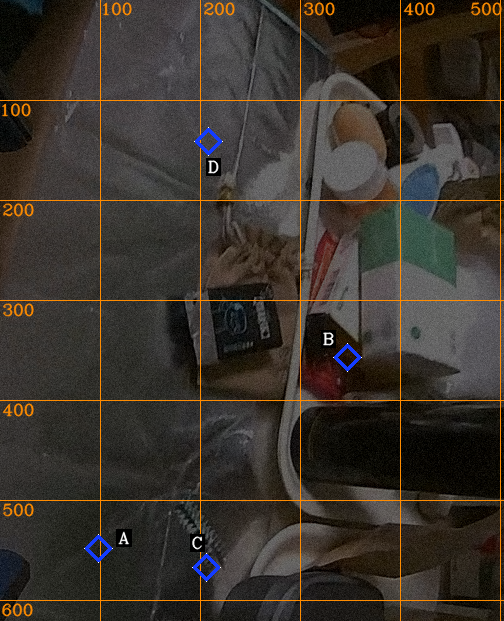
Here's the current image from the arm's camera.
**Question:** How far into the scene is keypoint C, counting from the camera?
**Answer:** From the look of it, keypoint C is 418 millimetres from the camera.

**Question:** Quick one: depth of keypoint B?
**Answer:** Seen from the camera, keypoint B lies at a depth of 529 millimetres.

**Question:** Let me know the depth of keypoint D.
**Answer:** Along the camera's viewing axis, keypoint D is 474 millimetres out.

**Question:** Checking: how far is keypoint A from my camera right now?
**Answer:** The distance from the camera to keypoint A comes out to 363 millimetres.

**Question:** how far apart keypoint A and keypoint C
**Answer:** The actual distance between keypoint A and keypoint C is close to 93 millimetres.

